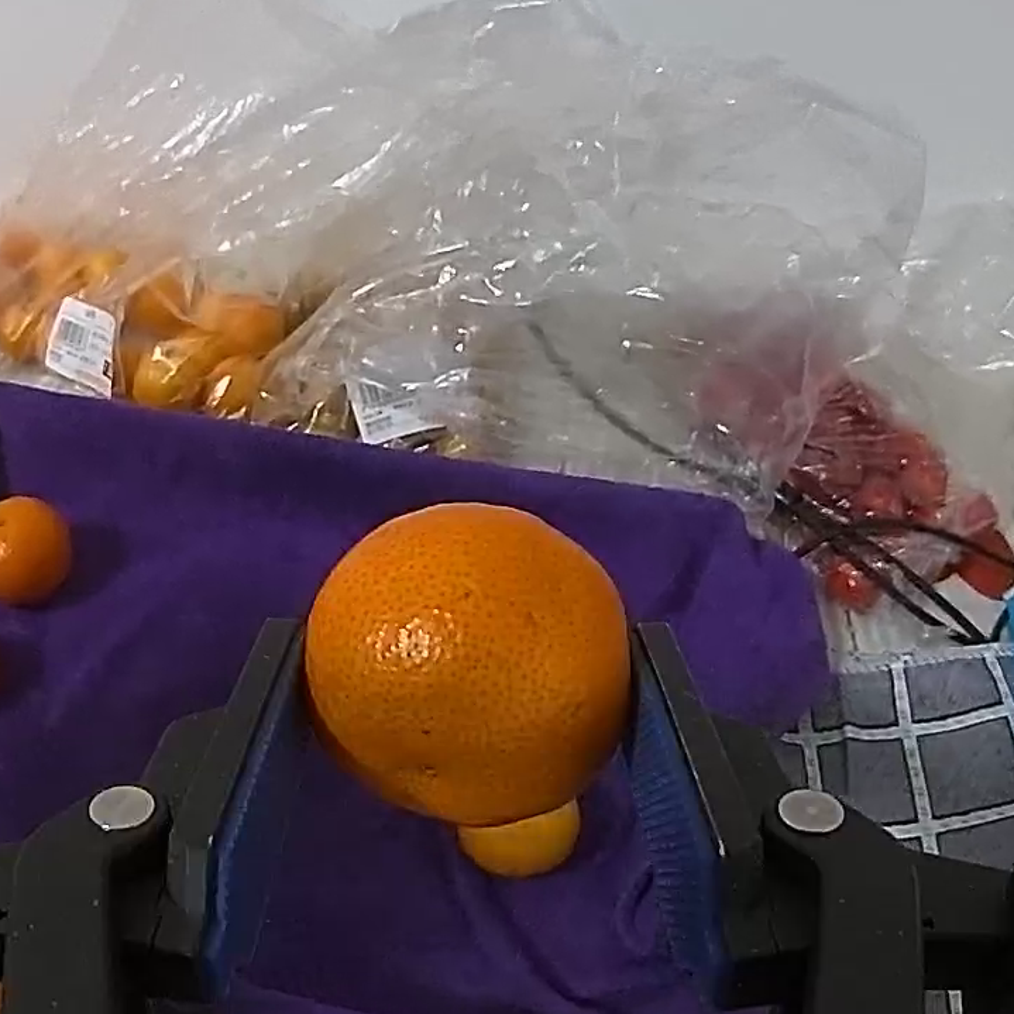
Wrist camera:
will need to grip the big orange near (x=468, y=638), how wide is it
3.8 cm.
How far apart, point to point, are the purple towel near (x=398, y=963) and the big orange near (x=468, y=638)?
17.4 cm.
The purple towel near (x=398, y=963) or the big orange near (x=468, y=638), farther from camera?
The purple towel.
